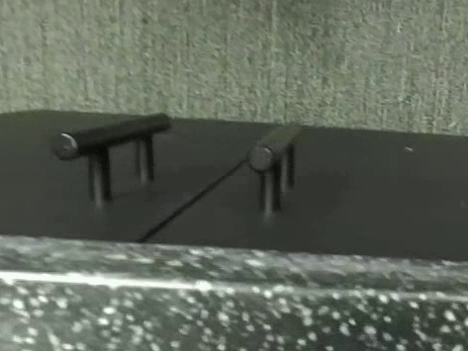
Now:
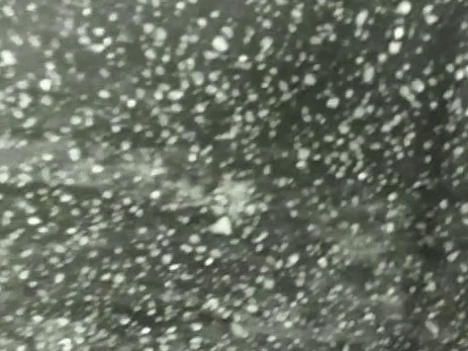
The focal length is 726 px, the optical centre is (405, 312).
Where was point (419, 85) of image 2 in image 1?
out of view
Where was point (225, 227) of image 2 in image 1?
out of view
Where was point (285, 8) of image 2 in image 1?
[391, 343]
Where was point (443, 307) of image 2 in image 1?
out of view
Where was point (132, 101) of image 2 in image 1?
out of view
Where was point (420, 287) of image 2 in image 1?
out of view
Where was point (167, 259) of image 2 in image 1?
out of view
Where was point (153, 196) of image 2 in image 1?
out of view
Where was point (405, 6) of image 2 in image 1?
out of view
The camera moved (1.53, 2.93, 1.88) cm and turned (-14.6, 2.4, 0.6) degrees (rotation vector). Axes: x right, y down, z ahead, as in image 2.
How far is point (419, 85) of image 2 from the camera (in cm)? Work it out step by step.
Match in image 1: out of view, so can't triangulate
Depth by eye ≈ 17.5 cm
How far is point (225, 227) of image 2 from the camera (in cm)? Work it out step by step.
Match in image 1: out of view, so can't triangulate
Depth by eye ≈ 18.8 cm
